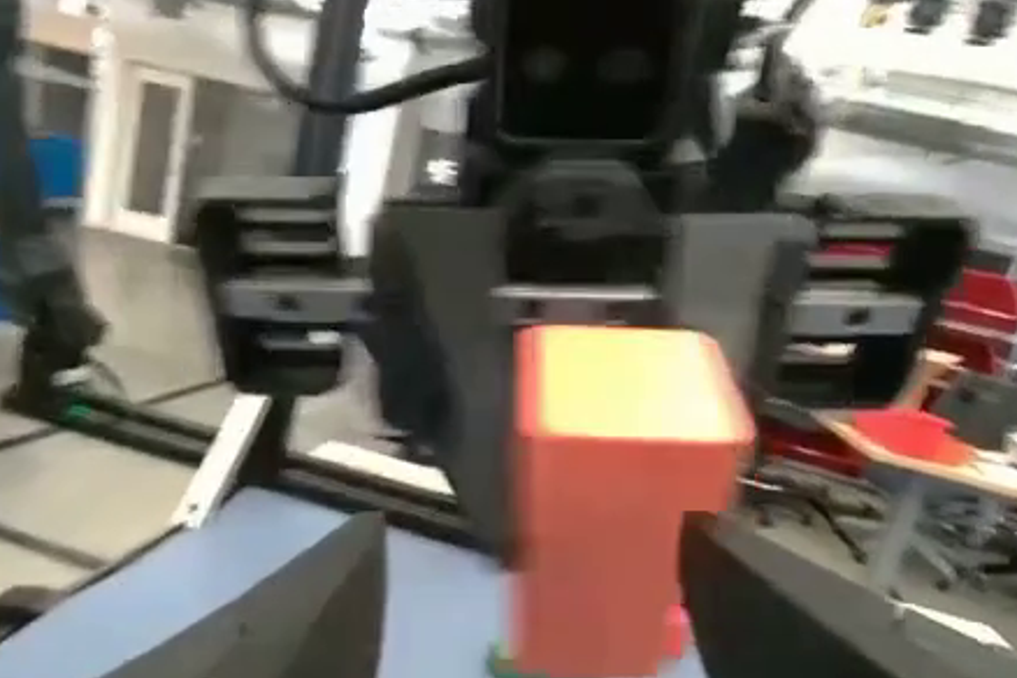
> The red block at (635,433) length?
[A] 2.5 in [B] 0.7 in [C] 1.3 in
[A] 2.5 in
> Is the red block at (635,433) small enough across to fit a 0.6 in opening?
[A] No [B] Yes
[A] No
> Can you tell how far the red block at (635,433) is from the camera?
[A] 4.3 in [B] 1.1 in [C] 2.2 in
[A] 4.3 in
